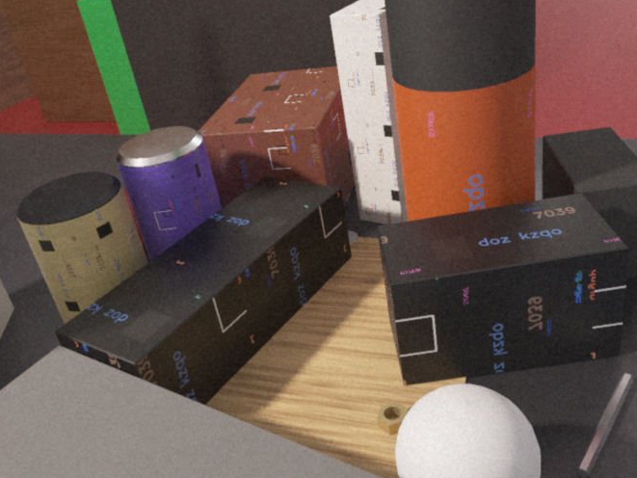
How far is the can at 168,184 from where the picture was taken?
Approx. 481 millimetres
depth of the box at 218,289
Approx. 420 millimetres
Please report the distance between the lens and pixel 184,331.
Approx. 398 millimetres
Estimate how far from the lens pixel 151,77 is.
Approx. 1839 millimetres
